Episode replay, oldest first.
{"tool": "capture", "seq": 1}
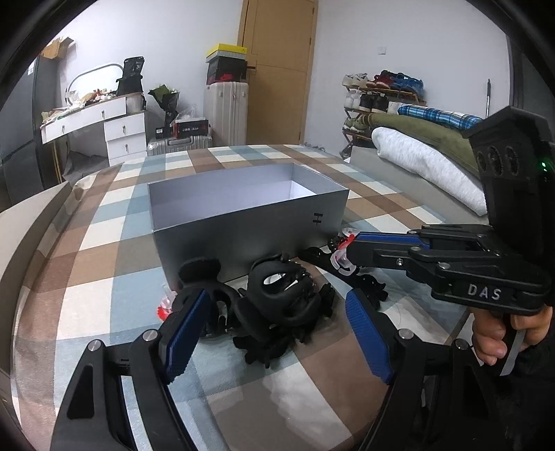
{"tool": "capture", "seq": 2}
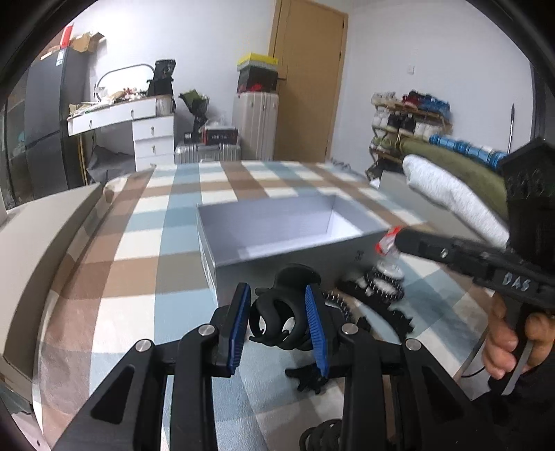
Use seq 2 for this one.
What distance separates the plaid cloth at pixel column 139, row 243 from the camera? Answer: 0.239 metres
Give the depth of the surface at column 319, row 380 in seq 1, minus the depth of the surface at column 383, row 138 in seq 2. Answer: -1.369 metres
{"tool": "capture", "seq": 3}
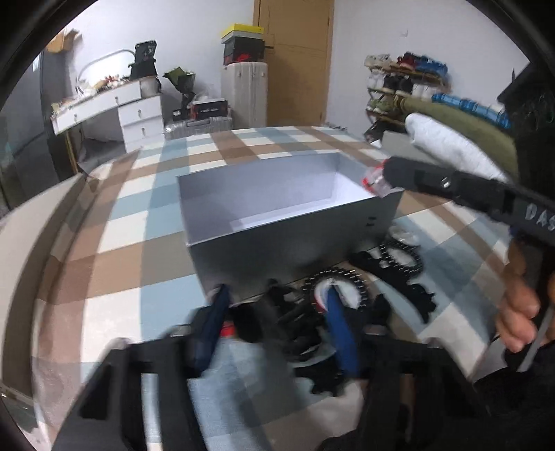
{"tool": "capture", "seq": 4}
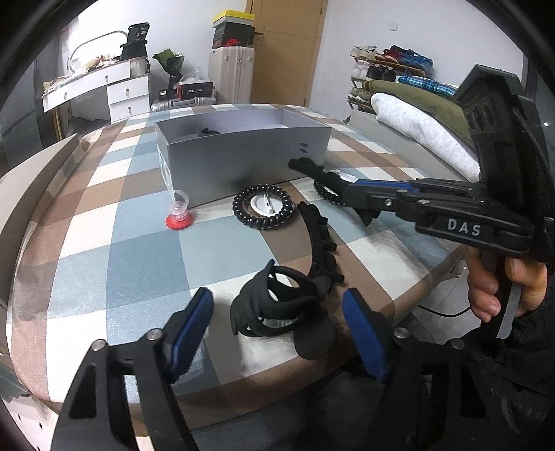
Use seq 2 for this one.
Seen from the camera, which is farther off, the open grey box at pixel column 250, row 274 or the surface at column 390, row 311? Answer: the surface at column 390, row 311
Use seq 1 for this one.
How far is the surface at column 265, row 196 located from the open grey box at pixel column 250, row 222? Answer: 0.121 metres
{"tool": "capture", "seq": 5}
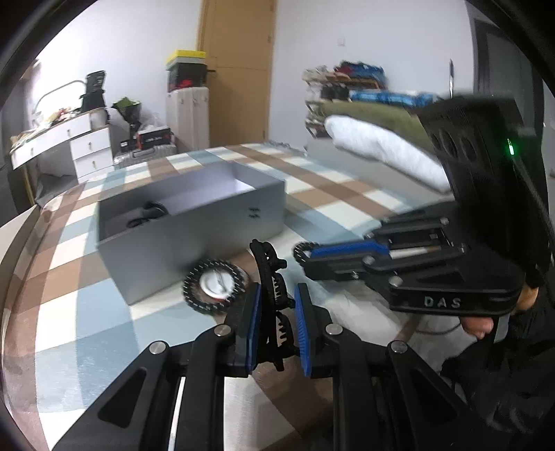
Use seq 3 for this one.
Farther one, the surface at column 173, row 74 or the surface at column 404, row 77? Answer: the surface at column 173, row 74
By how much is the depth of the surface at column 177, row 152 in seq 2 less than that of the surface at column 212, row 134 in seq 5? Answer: 0.742 metres
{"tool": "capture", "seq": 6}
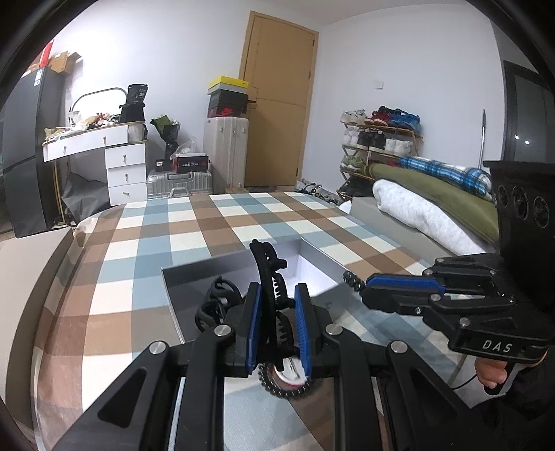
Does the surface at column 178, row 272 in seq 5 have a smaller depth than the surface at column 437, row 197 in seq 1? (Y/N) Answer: Y
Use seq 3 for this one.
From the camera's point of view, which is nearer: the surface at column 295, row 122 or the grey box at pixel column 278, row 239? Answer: the grey box at pixel column 278, row 239
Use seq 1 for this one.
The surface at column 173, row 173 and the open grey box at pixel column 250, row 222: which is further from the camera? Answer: the surface at column 173, row 173
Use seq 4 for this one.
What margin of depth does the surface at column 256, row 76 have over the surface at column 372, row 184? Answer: 1.579 metres
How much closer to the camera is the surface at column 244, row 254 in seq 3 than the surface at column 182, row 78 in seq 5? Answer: 1.117 metres
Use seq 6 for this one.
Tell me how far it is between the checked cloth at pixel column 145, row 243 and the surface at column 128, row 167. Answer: 1.400 metres
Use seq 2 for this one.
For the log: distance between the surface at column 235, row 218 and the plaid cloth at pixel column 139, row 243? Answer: 0.139 metres
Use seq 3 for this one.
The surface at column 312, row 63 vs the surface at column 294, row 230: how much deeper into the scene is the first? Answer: 1.598 metres
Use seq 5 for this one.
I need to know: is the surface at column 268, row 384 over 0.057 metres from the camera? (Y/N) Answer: Y
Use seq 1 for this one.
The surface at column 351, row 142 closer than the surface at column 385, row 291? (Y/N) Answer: N
